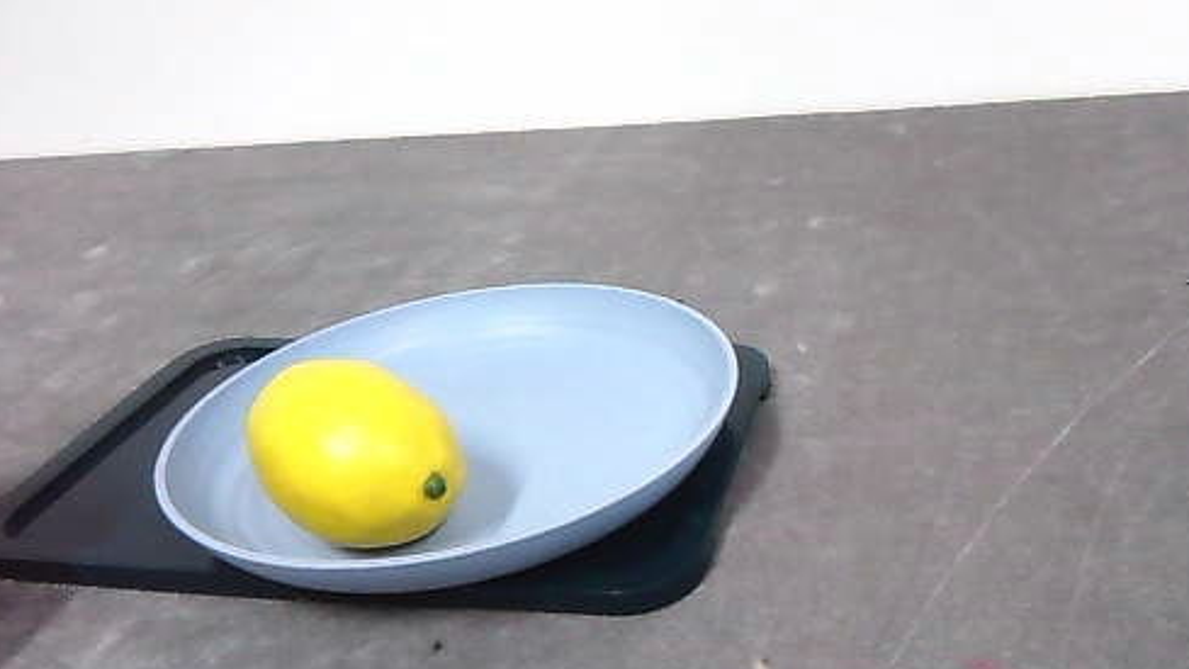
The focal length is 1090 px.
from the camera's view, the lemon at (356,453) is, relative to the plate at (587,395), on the left.
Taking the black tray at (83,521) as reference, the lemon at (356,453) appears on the right side in the photo.
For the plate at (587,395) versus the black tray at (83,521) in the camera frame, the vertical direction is up.
